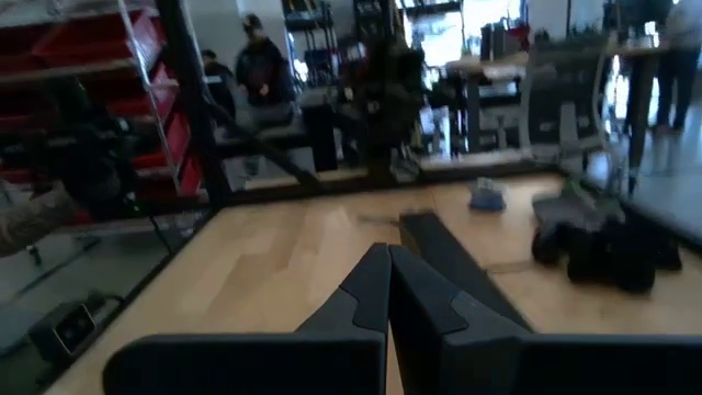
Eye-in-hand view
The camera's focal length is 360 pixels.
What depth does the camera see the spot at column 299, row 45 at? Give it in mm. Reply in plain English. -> In this image, the depth of the spot at column 299, row 45 is roughly 3898 millimetres.
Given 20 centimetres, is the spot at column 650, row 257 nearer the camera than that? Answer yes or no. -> No.
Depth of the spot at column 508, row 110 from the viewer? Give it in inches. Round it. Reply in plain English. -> The spot at column 508, row 110 is at a depth of 116 inches.
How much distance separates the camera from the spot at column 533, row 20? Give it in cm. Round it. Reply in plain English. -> Looking through the camera, the spot at column 533, row 20 is about 347 centimetres away.
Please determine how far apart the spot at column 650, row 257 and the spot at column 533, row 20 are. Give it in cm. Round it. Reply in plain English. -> The distance of the spot at column 650, row 257 from the spot at column 533, row 20 is about 385 centimetres.
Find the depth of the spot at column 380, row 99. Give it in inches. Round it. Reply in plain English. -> The depth of the spot at column 380, row 99 is 23 inches.
